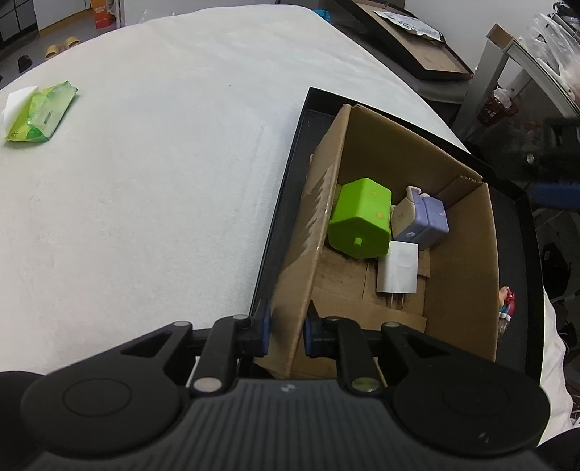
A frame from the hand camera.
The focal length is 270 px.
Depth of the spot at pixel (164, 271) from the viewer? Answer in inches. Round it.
~8 inches
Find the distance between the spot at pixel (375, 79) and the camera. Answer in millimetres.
~390 millimetres
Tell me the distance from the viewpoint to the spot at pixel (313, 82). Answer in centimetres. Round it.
~35 centimetres
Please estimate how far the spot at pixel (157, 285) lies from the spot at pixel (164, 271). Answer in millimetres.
~13 millimetres
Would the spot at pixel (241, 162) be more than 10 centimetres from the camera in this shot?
Yep
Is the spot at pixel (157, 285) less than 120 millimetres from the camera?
Nope
